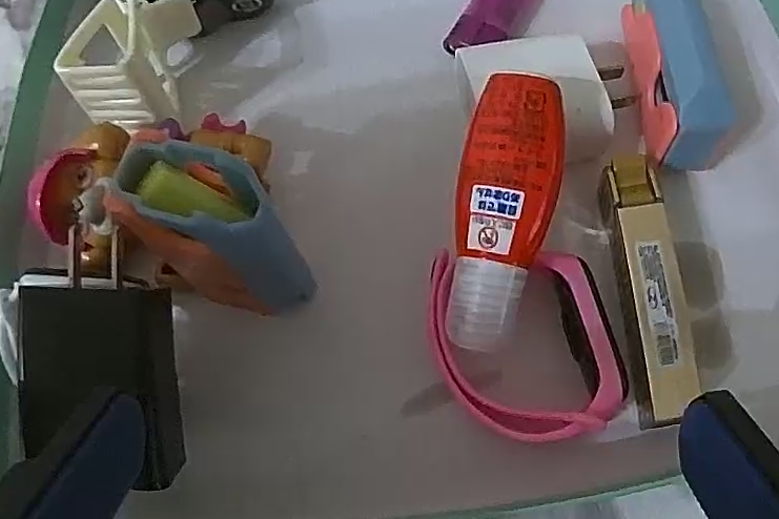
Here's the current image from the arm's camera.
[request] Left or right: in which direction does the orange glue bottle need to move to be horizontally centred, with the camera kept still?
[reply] Left.
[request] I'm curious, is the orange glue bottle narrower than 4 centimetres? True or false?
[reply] True.
